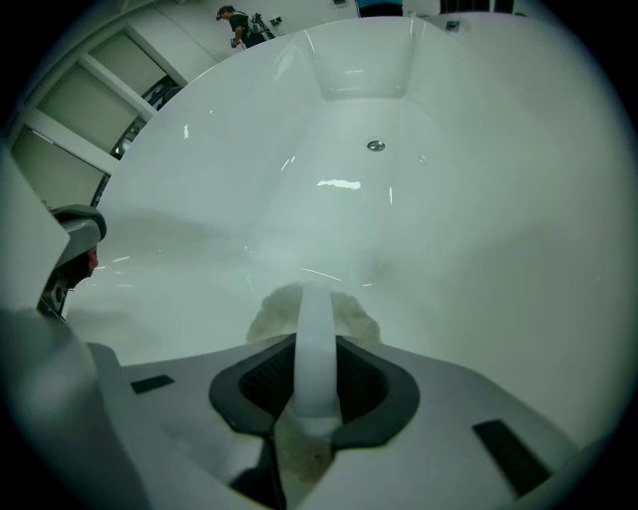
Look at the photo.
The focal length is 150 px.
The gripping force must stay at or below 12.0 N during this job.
**Question:** Give the depth of the surface at 244,293 relative to the camera. Give it in centimeters.
**Answer:** 43 centimetres

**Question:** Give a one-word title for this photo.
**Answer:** Cleaning

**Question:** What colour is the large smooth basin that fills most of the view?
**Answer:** White

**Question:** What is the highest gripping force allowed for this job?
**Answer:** The highest gripping force allowed is 12.0 N.

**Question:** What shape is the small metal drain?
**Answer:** Round

**Question:** Estimate the distance from the camera to the surface at 267,130. Give it in centimeters.
**Answer:** 45 centimetres

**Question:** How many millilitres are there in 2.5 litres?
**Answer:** There are 2,500 millilitres in 2.5 litres.

**Question:** Which of the surface at 422,310 or the small metal drain at 375,145 is the shorter distance from the camera?
**Answer:** the surface at 422,310

